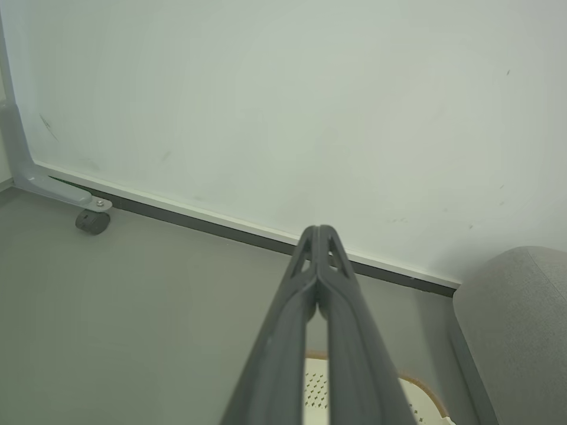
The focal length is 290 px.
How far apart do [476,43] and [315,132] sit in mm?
340

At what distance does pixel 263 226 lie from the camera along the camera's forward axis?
2.542 feet

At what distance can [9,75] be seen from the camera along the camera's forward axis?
1.939ft

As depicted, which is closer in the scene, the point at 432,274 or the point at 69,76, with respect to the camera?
the point at 69,76

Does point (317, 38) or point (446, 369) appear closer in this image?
point (317, 38)

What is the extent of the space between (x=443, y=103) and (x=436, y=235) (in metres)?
0.34

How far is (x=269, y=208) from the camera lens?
0.74 metres

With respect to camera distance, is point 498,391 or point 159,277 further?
point 159,277

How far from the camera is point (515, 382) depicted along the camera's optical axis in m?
0.44

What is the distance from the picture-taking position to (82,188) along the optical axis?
0.76 meters

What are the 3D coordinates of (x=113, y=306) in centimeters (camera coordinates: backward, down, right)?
(-58.6, 18.7, -33.4)

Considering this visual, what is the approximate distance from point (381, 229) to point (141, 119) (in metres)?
0.62

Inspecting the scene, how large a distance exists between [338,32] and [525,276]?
1.945 feet

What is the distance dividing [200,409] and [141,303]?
246 mm

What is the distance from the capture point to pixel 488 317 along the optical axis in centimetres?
53.6

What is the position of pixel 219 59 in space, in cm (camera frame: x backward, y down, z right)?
(-57.0, -29.4, -12.1)

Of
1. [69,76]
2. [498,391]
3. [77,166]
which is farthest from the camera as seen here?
[77,166]

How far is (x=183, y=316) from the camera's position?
0.60m

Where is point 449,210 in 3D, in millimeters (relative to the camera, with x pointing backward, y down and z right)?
(-670, -6, 415)

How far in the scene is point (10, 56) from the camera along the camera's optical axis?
612 mm

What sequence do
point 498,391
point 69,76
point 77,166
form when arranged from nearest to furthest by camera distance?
point 498,391 < point 69,76 < point 77,166

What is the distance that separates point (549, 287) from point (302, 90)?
1.992 ft

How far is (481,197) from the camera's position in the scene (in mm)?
639
